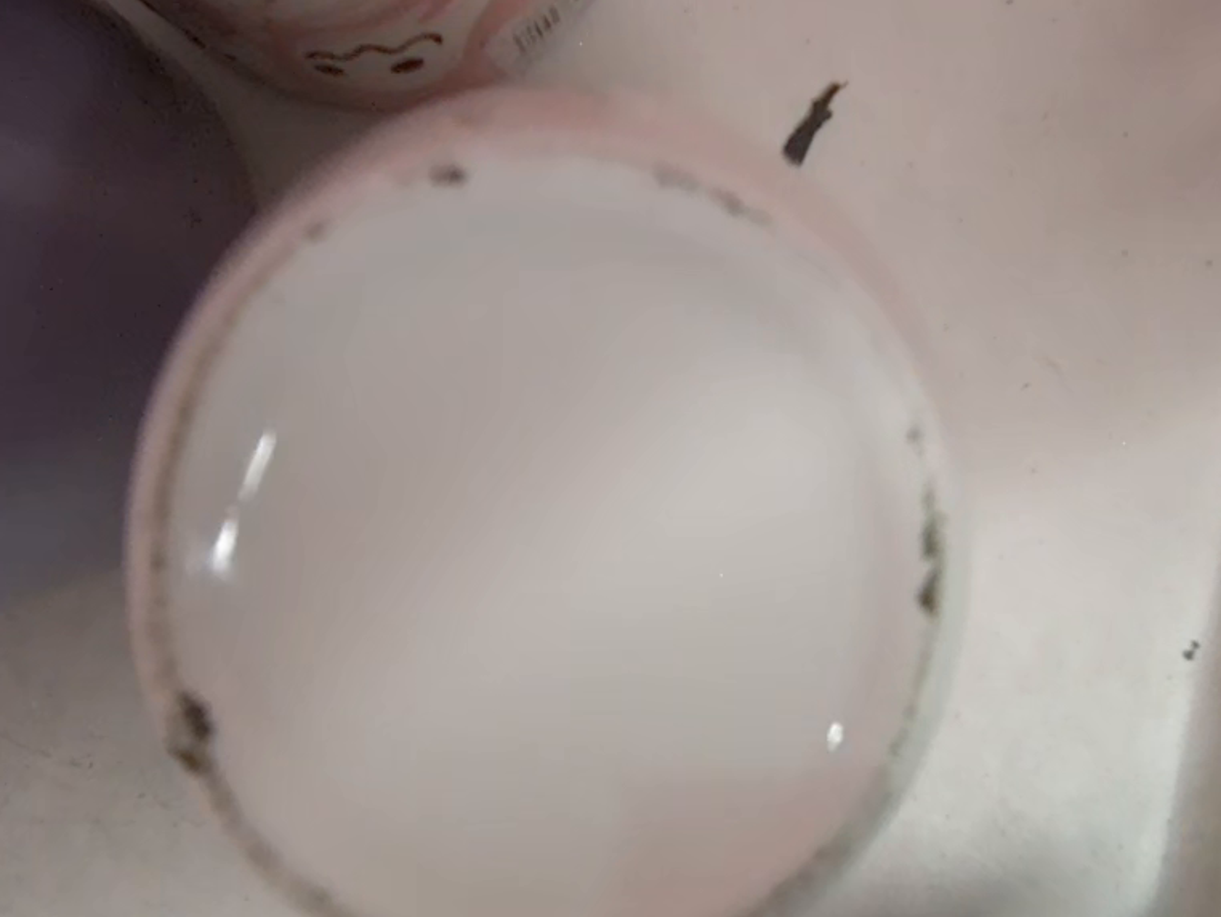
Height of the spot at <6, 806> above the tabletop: 0 mm
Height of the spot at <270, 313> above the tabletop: 103 mm
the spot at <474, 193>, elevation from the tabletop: 103 mm
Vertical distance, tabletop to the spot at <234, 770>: 103 mm
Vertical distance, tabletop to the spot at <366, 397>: 103 mm
